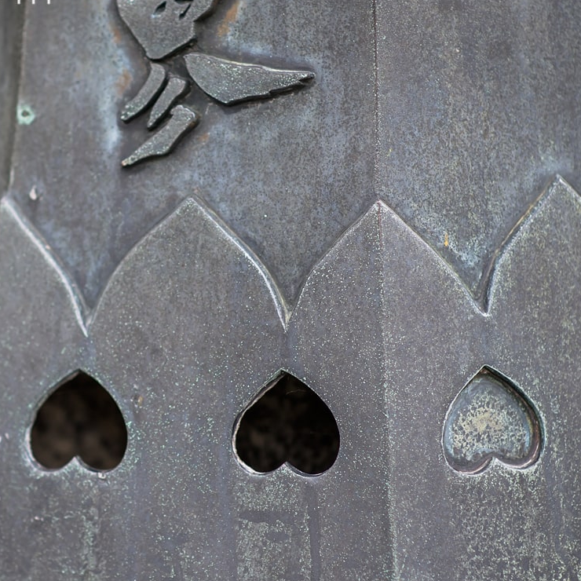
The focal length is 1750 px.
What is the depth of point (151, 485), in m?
0.63
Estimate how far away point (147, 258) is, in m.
0.63
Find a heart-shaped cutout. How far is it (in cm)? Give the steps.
Position in the image: (286, 429)
Endpoints: (235, 425), (338, 434)
Size in the image = sqrt((338 - 235)^2 + (434 - 425)^2) = 103 px
Actual size: about 4.4 cm
Depth = focal length * actual size / size in the image = 1750 * 4.4 / 103 = 74.8 cm
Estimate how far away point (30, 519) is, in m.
0.64
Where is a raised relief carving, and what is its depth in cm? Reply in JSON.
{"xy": [175, 34], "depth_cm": 63.2}
